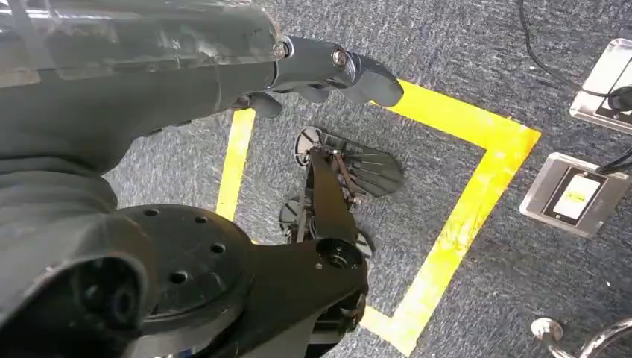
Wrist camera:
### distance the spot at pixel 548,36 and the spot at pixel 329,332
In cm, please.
Around 57.1 cm

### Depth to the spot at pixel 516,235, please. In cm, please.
Around 62.1 cm

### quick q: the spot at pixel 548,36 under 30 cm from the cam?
No

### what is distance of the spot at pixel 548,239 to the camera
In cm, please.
Around 60.1 cm

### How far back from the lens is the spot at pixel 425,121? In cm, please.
Around 62.2 cm

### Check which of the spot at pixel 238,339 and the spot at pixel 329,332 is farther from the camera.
The spot at pixel 329,332

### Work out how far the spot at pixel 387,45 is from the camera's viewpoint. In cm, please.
Around 61.0 cm

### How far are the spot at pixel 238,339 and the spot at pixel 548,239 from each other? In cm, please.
Around 62.7 cm

